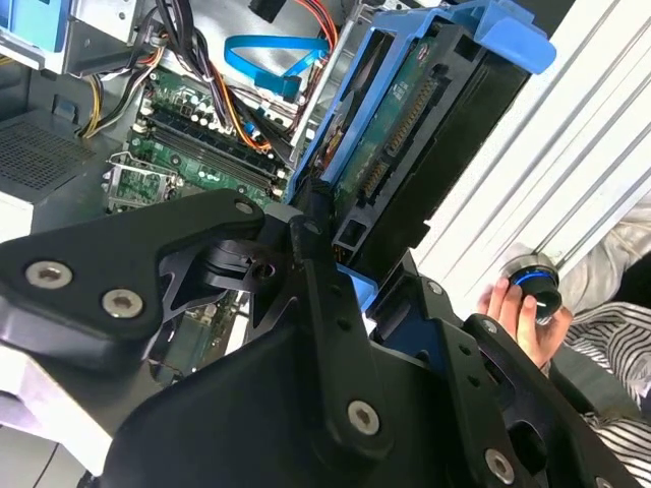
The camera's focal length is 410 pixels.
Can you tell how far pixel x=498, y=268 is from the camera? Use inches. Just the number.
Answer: 20.1
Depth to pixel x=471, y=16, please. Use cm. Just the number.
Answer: 10.4
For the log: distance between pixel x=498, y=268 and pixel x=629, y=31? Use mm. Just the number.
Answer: 277
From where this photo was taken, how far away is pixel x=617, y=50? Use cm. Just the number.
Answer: 38.3
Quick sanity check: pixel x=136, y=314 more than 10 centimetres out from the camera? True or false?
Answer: False
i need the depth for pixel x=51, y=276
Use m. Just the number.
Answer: 0.064
